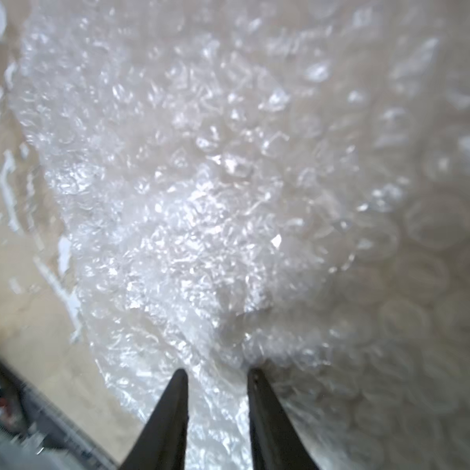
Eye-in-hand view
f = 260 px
Q: Across and up/down, how far is the bubble wrap at (320, 172) from where the TCP is pointing? Use a full sentence.
A: Before approaching the bubble wrap at (320, 172), the arm must first move 2.4 cm to the right and 7.2 cm up.
